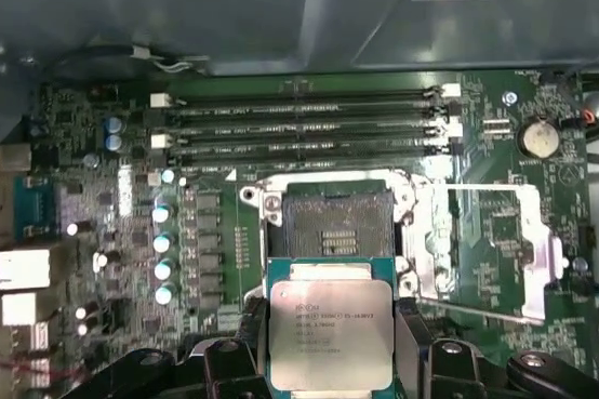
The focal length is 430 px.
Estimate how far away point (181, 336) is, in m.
0.22
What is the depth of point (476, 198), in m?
0.24
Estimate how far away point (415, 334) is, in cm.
12.3
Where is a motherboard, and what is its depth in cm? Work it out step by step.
Position in the image: (171, 184)
Endpoints: (15, 219), (588, 222)
Apparent size = √((588 - 15)² + (222 - 219)²) = 573 px
Real size ≈ 30.5 cm
Depth = focal length · real size / apparent size = 430 · 30.5 / 573 = 22.9 cm
